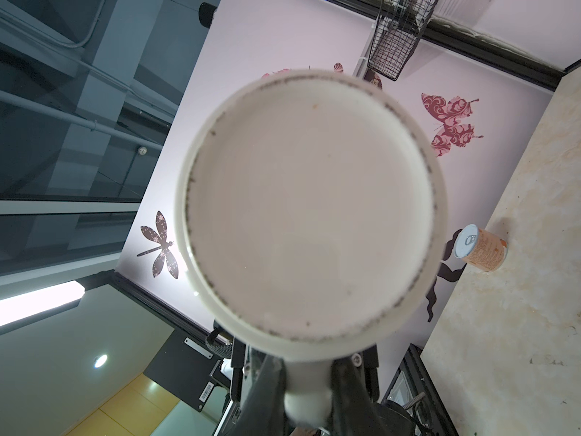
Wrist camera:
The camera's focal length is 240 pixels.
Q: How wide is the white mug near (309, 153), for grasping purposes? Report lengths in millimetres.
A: 74 mm wide.
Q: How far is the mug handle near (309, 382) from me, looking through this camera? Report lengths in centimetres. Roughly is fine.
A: The camera is 8 cm from the mug handle near (309, 382).
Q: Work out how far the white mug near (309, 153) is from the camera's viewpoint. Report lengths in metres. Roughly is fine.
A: I'd estimate 0.07 m.
